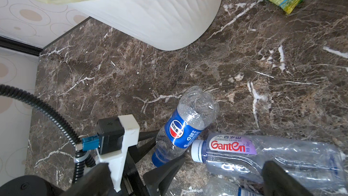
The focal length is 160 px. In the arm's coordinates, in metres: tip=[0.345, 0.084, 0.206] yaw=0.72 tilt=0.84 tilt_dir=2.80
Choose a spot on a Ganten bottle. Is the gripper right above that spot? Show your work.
Ganten bottle: at (265, 155)
Spot straight below the gripper: (234, 142)
Offset right in the image ≈ 0.037 m
Offset up in the image ≈ -0.012 m
Image right, in the arm's axes = (cos(yaw), sin(yaw)) = (cos(0.72), sin(0.72)) = (0.752, 0.659)
Image up, in the arm's axes = (-sin(yaw), cos(yaw)) = (-0.659, 0.752)
Move = offset right · image right + offset up · image up = 0.037 · (0.752, 0.659) + (-0.012) · (-0.659, 0.752) = (0.036, 0.015) m
New position = tip + move = (0.345, 0.084) + (0.036, 0.015) = (0.381, 0.099) m
Distance to move = √(0.036² + 0.015²) = 0.039 m
Lined up (within 0.02 m)? 0.039 ≥ 0.02, so no
